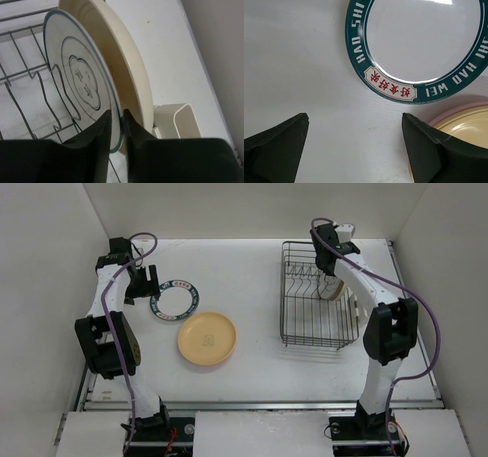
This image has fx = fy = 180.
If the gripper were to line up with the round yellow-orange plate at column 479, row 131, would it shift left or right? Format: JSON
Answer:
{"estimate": "right"}
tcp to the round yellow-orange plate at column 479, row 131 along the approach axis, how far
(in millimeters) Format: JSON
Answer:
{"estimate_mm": 48}
